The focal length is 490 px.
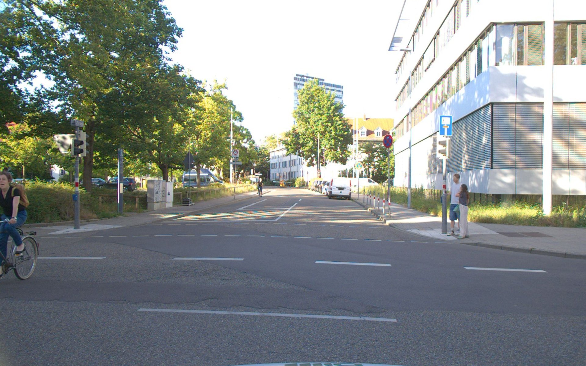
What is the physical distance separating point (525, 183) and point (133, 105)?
2043cm

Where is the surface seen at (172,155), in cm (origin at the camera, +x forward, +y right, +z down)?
(3372, -857, -159)

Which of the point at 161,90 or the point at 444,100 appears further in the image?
the point at 444,100

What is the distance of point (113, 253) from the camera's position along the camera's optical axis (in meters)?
11.0

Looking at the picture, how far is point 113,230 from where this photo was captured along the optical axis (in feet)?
56.2

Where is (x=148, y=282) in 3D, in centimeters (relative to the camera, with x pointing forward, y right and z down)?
(764, -232, 152)

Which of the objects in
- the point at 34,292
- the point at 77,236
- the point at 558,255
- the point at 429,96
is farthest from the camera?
the point at 429,96

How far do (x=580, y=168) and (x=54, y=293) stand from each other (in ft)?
78.4

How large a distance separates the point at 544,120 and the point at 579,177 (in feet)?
17.7

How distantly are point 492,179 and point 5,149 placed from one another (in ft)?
115

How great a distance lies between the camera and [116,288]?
722cm

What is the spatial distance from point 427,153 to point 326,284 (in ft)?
123

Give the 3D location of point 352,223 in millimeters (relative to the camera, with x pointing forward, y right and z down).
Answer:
(19316, 2151, 1617)

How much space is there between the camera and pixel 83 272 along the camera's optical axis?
855cm

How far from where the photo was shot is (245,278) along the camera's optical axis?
26.0 feet

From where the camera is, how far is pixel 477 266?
30.9 feet

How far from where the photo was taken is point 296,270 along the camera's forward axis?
8.70m

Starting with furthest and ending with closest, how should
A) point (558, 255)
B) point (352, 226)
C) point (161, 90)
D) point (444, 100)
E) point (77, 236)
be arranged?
point (444, 100) > point (161, 90) > point (352, 226) > point (77, 236) > point (558, 255)

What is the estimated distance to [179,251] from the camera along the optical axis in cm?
1116

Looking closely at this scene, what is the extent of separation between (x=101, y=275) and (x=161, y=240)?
495cm

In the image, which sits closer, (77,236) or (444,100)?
(77,236)

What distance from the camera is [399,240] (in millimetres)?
14007

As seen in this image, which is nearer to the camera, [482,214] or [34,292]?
[34,292]
